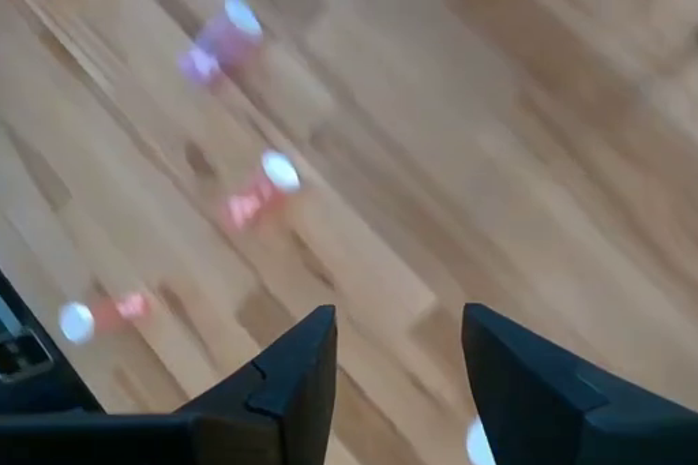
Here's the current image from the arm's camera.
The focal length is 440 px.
(1) What's the remaining forward stroke to the white cap at [75, 314]? (Unit: centimetres) Roughly is fine.
Solution: 27 centimeters
(2) Check: the white cap at [75, 314] lies to the left of the end effector?
Solution: Yes
